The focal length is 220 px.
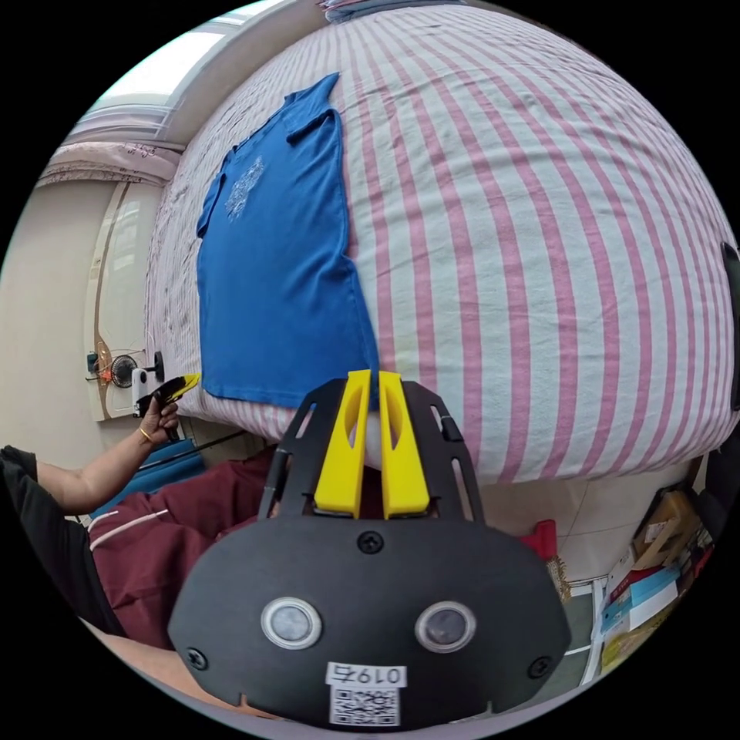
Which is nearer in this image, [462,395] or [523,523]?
[462,395]

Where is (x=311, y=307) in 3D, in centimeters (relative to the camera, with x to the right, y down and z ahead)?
(-7.8, -8.6, 26.1)

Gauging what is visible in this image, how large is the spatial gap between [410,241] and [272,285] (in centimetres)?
22.2

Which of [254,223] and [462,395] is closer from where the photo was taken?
[462,395]

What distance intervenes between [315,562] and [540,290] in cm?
21.5

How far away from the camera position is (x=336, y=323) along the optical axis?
0.800ft

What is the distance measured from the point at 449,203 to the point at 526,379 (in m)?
0.182

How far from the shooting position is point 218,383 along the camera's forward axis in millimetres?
447

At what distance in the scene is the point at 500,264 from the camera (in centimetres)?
15.4

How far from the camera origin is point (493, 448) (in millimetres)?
176

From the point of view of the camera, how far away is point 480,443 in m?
0.181

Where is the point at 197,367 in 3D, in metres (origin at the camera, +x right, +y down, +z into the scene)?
(-0.577, -0.024, 0.573)

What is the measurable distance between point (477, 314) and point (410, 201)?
0.144 meters

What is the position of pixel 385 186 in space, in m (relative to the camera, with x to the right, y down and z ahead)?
(0.015, -0.222, 0.198)

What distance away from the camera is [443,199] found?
0.554 ft

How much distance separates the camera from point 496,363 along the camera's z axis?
0.547ft

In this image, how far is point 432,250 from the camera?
0.184 m

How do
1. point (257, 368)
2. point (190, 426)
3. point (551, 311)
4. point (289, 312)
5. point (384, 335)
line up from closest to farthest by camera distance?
point (551, 311), point (384, 335), point (289, 312), point (257, 368), point (190, 426)

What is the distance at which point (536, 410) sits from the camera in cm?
15.0

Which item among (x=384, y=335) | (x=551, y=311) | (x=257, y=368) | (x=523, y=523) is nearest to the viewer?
(x=551, y=311)

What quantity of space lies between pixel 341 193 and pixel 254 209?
0.758ft

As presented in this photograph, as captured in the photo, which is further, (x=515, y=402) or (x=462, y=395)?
(x=462, y=395)

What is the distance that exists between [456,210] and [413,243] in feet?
0.184
